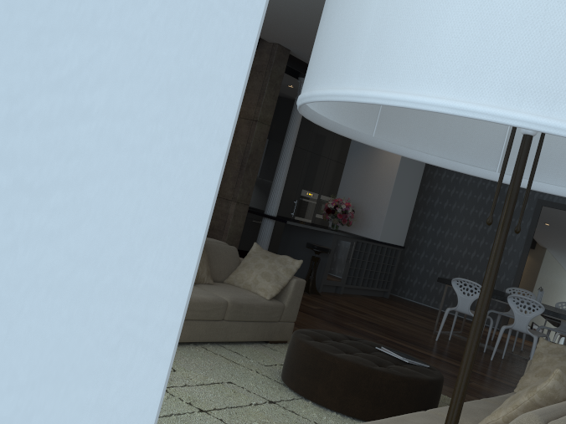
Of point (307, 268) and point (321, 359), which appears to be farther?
point (307, 268)

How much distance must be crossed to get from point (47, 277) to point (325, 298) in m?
10.4

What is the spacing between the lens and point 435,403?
4818mm

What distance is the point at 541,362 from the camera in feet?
16.4

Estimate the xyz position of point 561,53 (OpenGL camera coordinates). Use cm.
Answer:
(29, 17, -79)

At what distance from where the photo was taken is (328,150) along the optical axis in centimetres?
1449

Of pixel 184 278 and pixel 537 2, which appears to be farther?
pixel 537 2

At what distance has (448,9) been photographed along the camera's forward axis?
85cm

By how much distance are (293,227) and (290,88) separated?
2421 millimetres

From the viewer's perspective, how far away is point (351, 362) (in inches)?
181

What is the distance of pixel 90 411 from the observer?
25 centimetres

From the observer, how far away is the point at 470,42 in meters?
0.83

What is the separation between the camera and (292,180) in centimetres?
1374

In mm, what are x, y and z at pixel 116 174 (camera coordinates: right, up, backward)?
(-54, 12, -240)

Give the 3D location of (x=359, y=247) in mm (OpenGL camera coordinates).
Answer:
(1201, -564, -11745)

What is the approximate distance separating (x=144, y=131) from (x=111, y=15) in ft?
0.13

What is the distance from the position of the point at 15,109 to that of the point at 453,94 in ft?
2.26

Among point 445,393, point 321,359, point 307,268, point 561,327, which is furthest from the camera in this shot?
point 307,268

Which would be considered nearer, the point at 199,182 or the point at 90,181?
the point at 90,181

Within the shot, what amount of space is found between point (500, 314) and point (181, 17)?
10.7m

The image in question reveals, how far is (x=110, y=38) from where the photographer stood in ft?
0.74

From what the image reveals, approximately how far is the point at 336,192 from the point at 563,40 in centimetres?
1430

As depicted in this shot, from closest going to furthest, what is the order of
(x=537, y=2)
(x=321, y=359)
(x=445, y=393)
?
(x=537, y=2)
(x=321, y=359)
(x=445, y=393)
